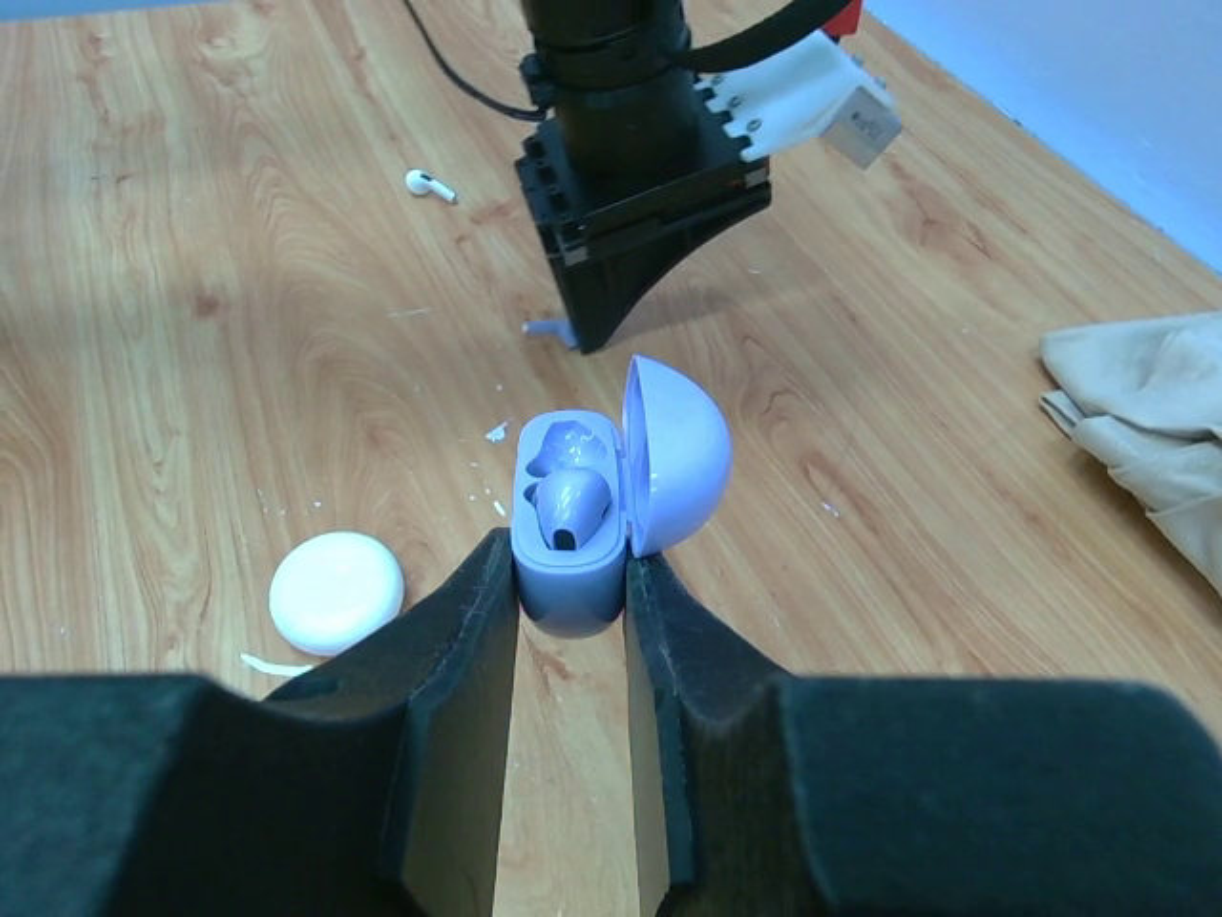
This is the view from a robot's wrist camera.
the lilac charging case depth from viewpoint	4.8 inches
the pale round puck distance from viewpoint	11.0 inches
width (the white earbud at (569, 497))	0.5 inches
